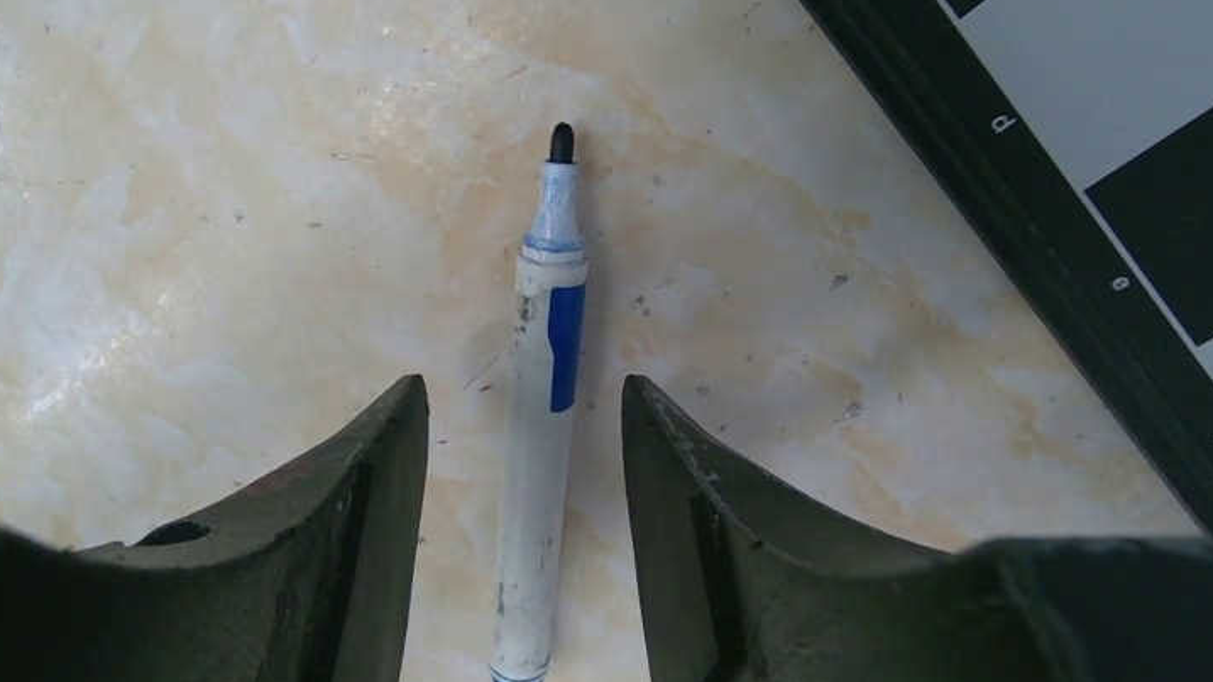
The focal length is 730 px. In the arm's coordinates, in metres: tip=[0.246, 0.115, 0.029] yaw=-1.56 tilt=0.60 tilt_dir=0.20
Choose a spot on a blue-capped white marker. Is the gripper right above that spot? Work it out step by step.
Blue-capped white marker: pixel (552, 268)
Spot straight below the gripper: (529, 380)
Gap right in the image: about 0.004 m
Gap up in the image: about 0.025 m
Image right, in the arm's axes = (cos(yaw), sin(yaw)) = (cos(-1.56), sin(-1.56)) = (0.011, -1.000)
Image up, in the arm's axes = (-sin(yaw), cos(yaw)) = (1.000, 0.011)
Move = gap right * image right + gap up * image up = 0.004 * (0.011, -1.000) + 0.025 * (1.000, 0.011) = (0.025, -0.004) m
New position = tip + move = (0.246, 0.115) + (0.025, -0.004) = (0.271, 0.111) m
Length of the move = sqrt(0.025^2 + (-0.004)^2) = 0.025 m
Lined up (within 0.02 m)? 0.025 >= 0.02, so no
